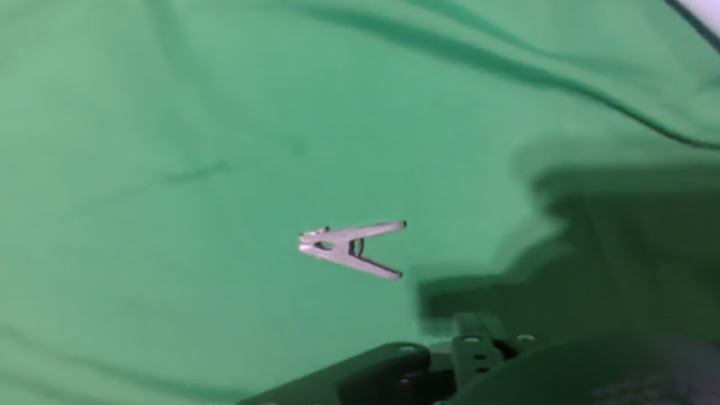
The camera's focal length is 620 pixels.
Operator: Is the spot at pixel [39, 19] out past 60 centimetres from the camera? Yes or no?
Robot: no
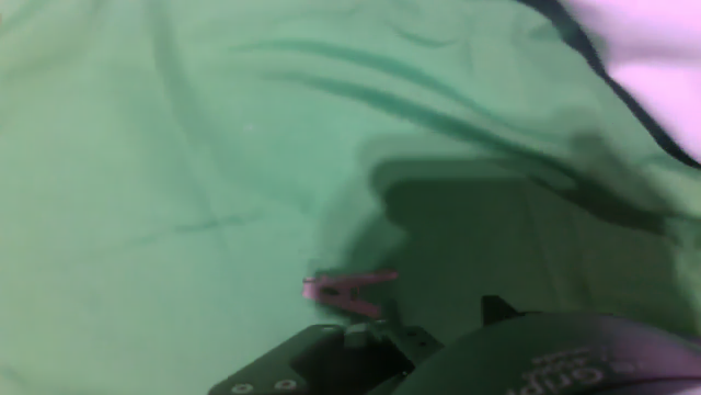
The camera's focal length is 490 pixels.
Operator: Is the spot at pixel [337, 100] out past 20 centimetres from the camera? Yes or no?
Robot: yes
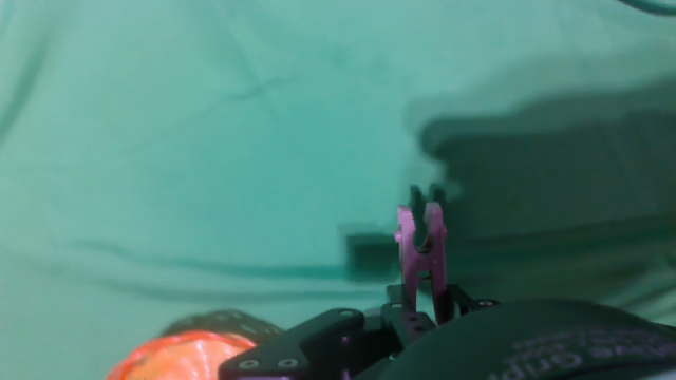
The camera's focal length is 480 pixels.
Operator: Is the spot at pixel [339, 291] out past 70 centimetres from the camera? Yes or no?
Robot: no
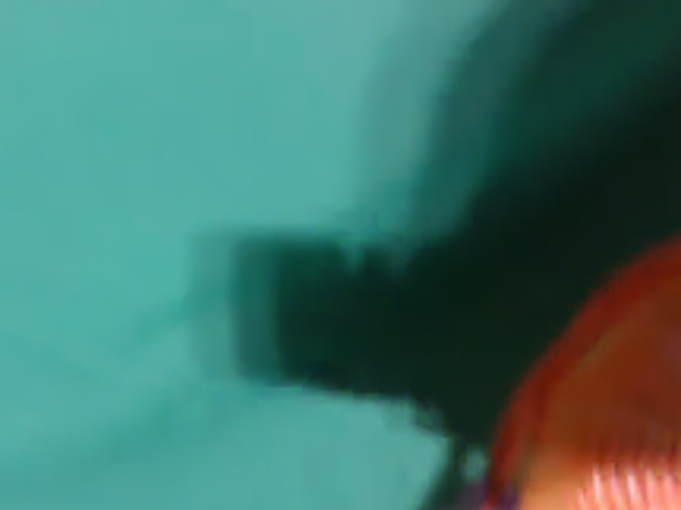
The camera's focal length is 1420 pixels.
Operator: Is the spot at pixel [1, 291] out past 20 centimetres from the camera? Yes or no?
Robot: yes
